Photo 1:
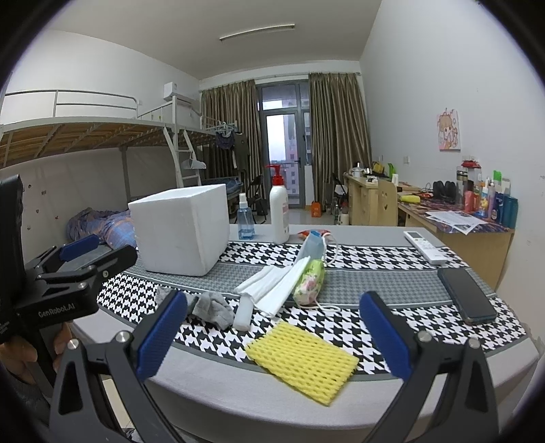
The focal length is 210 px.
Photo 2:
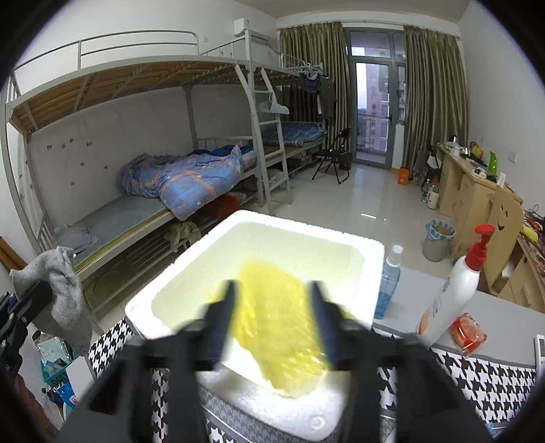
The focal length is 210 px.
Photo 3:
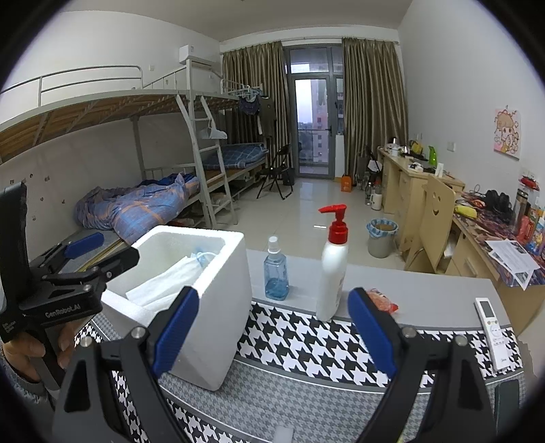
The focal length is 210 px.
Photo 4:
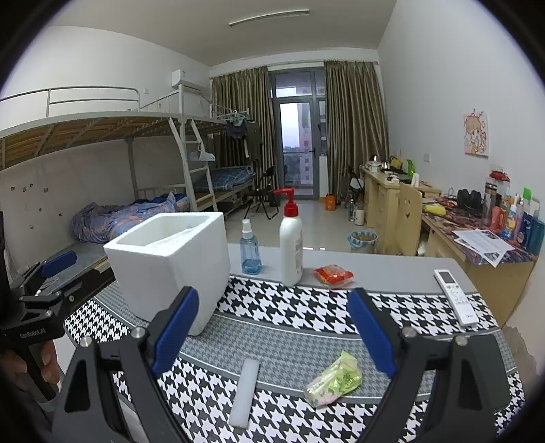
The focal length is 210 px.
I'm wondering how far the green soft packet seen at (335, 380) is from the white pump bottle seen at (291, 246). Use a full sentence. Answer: The real-world distance between the white pump bottle seen at (291, 246) and the green soft packet seen at (335, 380) is approximately 9.9 inches.
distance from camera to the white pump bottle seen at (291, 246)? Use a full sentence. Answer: The camera is separated from the white pump bottle seen at (291, 246) by 15.5 inches.
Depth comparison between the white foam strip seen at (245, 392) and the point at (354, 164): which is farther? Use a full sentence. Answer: Ranking the white foam strip seen at (245, 392) and the point at (354, 164) by depth, the farther comes out as the point at (354, 164).
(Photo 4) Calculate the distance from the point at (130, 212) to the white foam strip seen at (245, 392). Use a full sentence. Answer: From the point at (130, 212) to the white foam strip seen at (245, 392) it is 67.5 inches.
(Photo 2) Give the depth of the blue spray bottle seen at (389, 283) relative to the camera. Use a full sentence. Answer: From the look of it, the blue spray bottle seen at (389, 283) is 9.9 inches from the camera.
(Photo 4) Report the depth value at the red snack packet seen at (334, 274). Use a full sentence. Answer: The camera sees the red snack packet seen at (334, 274) at a depth of 16.3 inches.
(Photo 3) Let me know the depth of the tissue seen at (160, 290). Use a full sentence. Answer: From the lens, the tissue seen at (160, 290) is about 9.2 inches away.
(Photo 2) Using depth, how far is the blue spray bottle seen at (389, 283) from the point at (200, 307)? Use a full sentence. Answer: The 3D distance between the blue spray bottle seen at (389, 283) and the point at (200, 307) comes to 9.4 inches.
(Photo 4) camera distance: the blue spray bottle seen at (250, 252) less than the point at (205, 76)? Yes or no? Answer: yes
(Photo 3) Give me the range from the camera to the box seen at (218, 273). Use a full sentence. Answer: The distance between the lens and the box seen at (218, 273) is 8.7 inches.
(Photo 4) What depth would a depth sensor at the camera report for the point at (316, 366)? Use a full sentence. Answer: The point at (316, 366) has a depth from the camera of 9.7 inches.
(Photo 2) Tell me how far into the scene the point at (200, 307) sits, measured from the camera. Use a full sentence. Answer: The scene depth at the point at (200, 307) is 7.2 inches.
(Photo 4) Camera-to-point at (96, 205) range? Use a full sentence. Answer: The distance between the lens and the point at (96, 205) is 62.8 inches.
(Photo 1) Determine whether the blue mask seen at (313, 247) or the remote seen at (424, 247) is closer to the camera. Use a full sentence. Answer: From the camera's viewpoint, the closer of the blue mask seen at (313, 247) and the remote seen at (424, 247) is the blue mask.
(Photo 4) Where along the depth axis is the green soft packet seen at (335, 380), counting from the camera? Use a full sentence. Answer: The green soft packet seen at (335, 380) is at a depth of 7.7 inches.
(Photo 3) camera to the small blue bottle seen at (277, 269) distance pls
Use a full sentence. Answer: The scene depth at the small blue bottle seen at (277, 269) is 14.0 inches.
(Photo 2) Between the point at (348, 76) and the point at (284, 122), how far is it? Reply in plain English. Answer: Straight-line distance, the point at (284, 122) to the point at (348, 76): 56.5 inches.
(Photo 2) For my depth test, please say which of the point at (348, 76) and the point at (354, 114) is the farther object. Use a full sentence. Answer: Comparing the point at (354, 114) and the point at (348, 76), the more distant object is the point at (354, 114).
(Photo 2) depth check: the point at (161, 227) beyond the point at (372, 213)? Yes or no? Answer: no
